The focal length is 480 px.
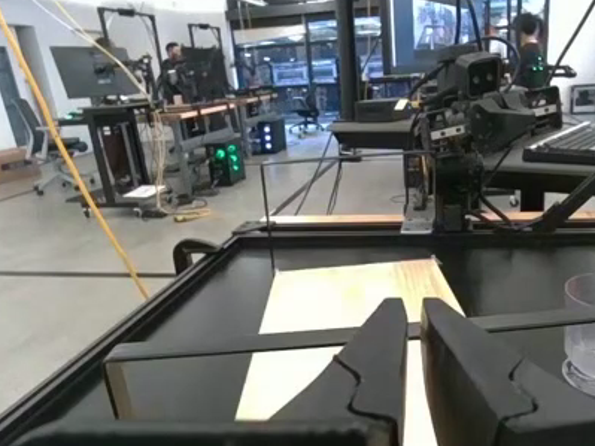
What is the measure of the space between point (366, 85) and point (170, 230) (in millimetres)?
3178

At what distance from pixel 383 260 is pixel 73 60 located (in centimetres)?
420.3

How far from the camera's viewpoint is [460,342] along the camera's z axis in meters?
0.078

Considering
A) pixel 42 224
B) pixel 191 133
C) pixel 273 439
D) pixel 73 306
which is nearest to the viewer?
pixel 273 439

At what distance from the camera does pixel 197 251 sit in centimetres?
80.3

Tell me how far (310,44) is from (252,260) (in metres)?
5.128

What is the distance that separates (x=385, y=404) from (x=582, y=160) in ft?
3.317

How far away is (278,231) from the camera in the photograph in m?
0.878

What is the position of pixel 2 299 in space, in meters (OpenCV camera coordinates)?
(-1.756, 0.462, 3.162)

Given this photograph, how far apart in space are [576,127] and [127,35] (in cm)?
526.6

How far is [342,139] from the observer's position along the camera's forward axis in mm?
1299

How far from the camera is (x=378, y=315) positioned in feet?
0.303

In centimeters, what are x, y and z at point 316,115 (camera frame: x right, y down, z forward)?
(23.8, -121.6, 554.8)

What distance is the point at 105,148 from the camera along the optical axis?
477.0 centimetres

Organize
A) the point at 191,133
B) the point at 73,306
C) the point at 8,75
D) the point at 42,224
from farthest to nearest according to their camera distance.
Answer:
the point at 8,75 → the point at 191,133 → the point at 42,224 → the point at 73,306

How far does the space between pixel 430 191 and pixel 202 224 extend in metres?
3.662

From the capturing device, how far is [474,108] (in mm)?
554

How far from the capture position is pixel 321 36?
17.957 ft

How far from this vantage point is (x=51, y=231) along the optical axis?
451.8cm

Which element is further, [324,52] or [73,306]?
[324,52]

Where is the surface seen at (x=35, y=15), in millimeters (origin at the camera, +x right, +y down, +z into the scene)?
(-2722, -2177, 5573)

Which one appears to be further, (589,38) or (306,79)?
(306,79)
